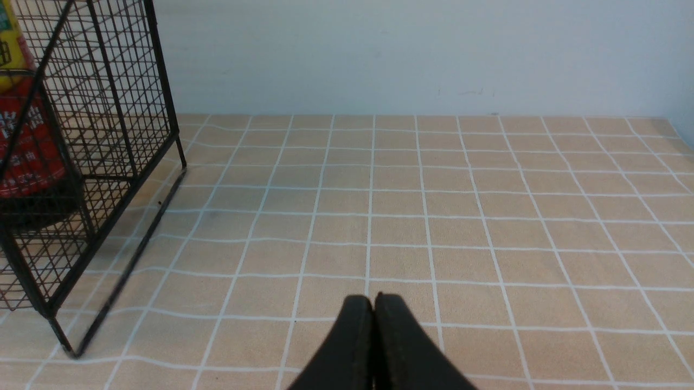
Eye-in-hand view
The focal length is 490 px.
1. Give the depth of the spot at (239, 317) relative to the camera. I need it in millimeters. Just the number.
329
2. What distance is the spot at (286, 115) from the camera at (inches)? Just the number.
23.2
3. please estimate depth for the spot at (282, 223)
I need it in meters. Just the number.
0.416
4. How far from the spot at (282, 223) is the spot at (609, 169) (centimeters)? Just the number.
32.4
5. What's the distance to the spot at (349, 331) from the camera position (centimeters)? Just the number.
9.5
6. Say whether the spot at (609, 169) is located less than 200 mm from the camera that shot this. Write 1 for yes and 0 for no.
0
